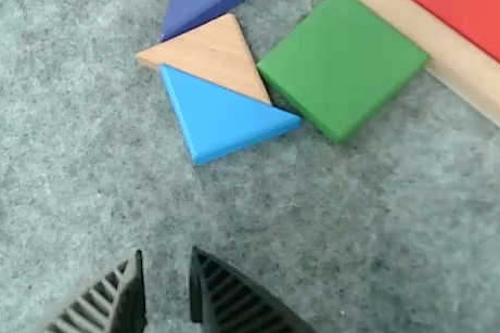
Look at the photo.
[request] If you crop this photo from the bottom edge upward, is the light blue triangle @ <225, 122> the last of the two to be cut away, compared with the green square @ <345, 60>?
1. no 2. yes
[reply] 1.
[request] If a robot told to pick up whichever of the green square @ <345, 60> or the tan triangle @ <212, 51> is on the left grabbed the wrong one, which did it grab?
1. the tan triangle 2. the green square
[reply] 2.
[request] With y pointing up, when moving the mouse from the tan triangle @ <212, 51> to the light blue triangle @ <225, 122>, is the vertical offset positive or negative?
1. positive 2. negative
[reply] 2.
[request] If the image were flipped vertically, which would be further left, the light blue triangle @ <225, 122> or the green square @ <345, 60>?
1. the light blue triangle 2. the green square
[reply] 1.
